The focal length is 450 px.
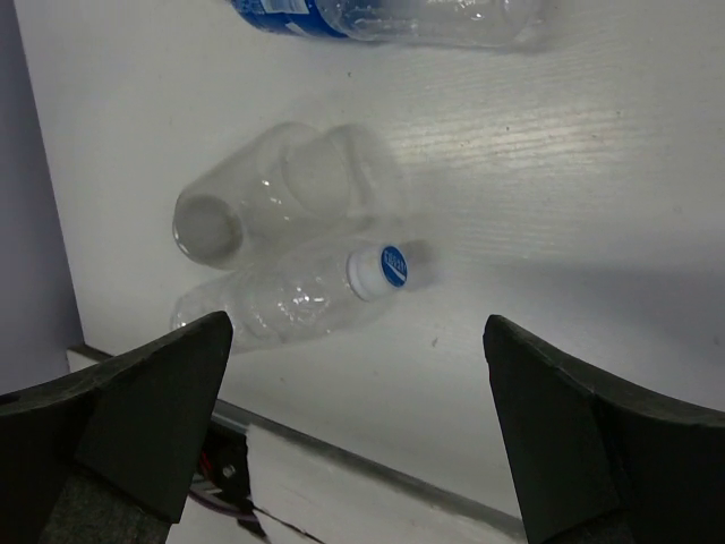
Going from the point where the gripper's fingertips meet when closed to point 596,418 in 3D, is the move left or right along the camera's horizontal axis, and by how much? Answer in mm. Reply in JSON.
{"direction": "right", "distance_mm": 44}

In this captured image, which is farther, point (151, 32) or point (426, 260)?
point (151, 32)

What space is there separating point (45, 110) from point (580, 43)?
0.604 m

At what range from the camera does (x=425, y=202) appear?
0.267m

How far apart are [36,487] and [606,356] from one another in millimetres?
233

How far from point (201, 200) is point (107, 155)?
0.695 feet

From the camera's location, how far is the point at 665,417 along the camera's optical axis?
0.215ft

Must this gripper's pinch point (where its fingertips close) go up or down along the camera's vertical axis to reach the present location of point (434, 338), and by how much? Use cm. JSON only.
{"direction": "down", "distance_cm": 2.5}

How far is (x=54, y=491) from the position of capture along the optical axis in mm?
70

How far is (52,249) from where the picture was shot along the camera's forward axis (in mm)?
628

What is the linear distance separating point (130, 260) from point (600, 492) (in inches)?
20.59

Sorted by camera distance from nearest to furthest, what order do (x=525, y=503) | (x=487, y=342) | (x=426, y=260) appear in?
(x=525, y=503) → (x=487, y=342) → (x=426, y=260)

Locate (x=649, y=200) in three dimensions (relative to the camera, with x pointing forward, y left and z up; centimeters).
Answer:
(20.0, -12.6, 3.1)

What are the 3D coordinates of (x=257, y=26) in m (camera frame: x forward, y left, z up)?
(0.259, 0.067, 0.142)

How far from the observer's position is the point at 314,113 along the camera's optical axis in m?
0.301

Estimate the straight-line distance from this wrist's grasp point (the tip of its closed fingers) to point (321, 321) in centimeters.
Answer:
19.1

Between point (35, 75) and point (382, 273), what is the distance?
1.825 ft

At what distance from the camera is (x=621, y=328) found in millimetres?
219

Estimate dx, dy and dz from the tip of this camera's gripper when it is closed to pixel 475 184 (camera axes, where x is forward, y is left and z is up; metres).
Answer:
(0.097, -0.063, 0.066)

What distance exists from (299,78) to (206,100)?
0.106m

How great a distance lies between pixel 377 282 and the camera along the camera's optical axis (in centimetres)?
25.0

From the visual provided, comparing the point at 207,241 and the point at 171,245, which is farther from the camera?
the point at 171,245

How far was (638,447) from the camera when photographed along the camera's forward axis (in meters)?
0.063

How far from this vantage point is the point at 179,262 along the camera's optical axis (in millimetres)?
436

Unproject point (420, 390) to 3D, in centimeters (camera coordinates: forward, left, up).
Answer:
(29.9, -3.2, -8.2)

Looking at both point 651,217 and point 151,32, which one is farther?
point 151,32

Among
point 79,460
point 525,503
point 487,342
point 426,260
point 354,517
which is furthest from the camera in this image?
point 354,517
